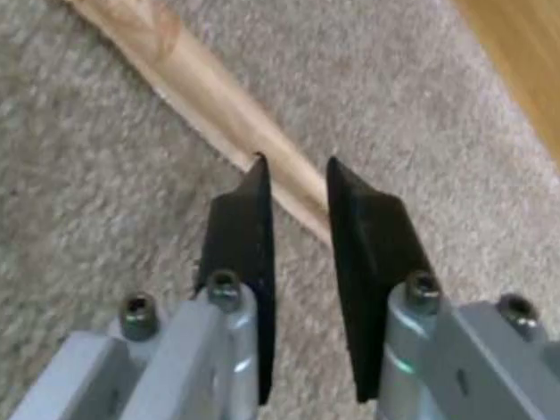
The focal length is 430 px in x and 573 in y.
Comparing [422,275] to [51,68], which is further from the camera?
[51,68]

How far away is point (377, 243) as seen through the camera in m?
0.10

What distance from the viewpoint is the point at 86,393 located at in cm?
6.4

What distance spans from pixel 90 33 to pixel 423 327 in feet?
0.46

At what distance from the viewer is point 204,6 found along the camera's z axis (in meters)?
0.20

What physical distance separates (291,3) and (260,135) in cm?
8.4

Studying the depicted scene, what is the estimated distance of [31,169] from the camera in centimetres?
13.3

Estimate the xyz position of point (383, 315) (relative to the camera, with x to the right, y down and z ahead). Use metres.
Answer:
(0.021, 0.016, 0.090)

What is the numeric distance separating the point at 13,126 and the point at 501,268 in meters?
0.28

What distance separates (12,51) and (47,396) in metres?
0.11

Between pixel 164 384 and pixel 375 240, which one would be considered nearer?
pixel 164 384

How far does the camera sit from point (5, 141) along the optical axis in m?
0.13

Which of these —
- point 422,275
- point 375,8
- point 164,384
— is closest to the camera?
point 164,384

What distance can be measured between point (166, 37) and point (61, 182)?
0.176 ft

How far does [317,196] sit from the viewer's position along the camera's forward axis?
0.621 feet

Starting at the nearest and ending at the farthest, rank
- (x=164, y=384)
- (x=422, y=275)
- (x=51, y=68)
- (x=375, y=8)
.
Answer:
(x=164, y=384), (x=422, y=275), (x=51, y=68), (x=375, y=8)

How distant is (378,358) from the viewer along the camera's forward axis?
94 millimetres

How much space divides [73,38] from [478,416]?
15.2 centimetres

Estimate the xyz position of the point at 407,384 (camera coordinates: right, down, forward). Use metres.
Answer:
(0.025, 0.026, 0.086)

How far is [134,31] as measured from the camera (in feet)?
0.51

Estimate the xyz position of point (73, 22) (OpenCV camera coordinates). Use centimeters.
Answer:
(-7.5, -5.1, 15.4)

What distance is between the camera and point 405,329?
3.27 inches
